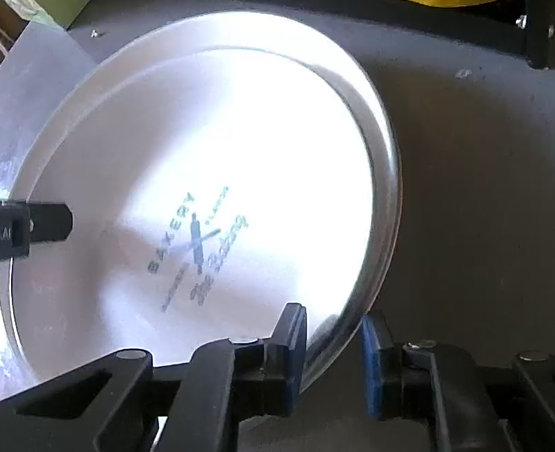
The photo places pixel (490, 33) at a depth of 220 mm.
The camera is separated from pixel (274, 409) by 97 mm.
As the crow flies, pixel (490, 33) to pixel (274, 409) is 204 mm.
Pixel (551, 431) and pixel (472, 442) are 14 mm apart.
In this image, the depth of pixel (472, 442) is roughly 60 mm.
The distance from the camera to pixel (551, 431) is 64 mm.
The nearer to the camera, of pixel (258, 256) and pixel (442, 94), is pixel (258, 256).
